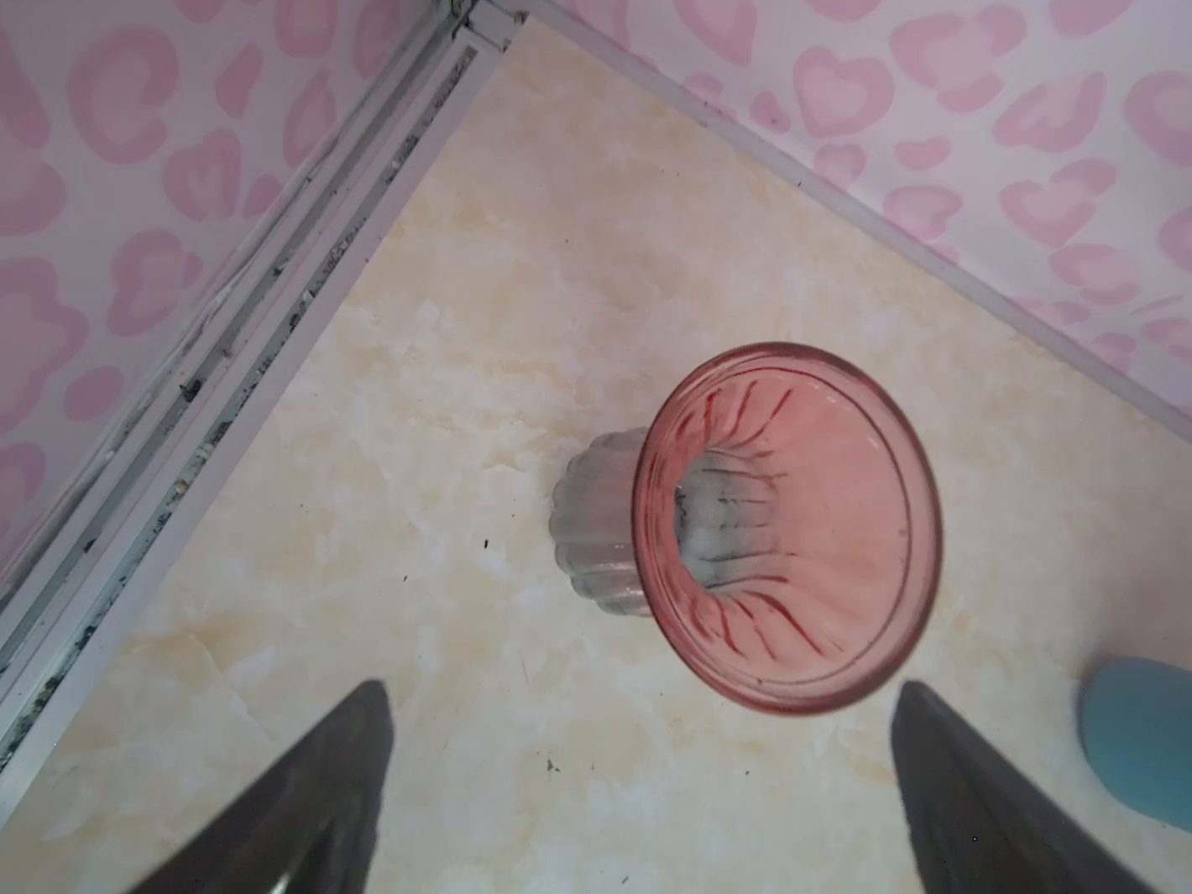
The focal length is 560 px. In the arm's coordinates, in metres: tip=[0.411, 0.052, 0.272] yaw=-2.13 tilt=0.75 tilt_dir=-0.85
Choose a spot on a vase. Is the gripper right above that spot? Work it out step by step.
Vase: pixel (772, 436)
Going straight down, the gripper lands at: (516, 592)
Gap right in the picture ~ 0.074 m
Gap up in the picture ~ 0.061 m
Picture right, in the arm's axes = (cos(yaw), sin(yaw)) = (cos(-2.13), sin(-2.13)) = (-0.531, -0.848)
Picture up, in the arm's axes = (-sin(yaw), cos(yaw)) = (0.848, -0.531)
Move = gap right * picture right + gap up * picture up = 0.074 * (-0.531, -0.848) + 0.061 * (0.848, -0.531) = (0.012, -0.095) m
Goal = tip + move = (0.411, 0.052) + (0.012, -0.095) = (0.423, -0.043) m
Length of the move = sqrt(0.012**2 + (-0.095)**2) = 0.096 m
Lined up (within 0.02 m)? 0.096 >= 0.02, so no
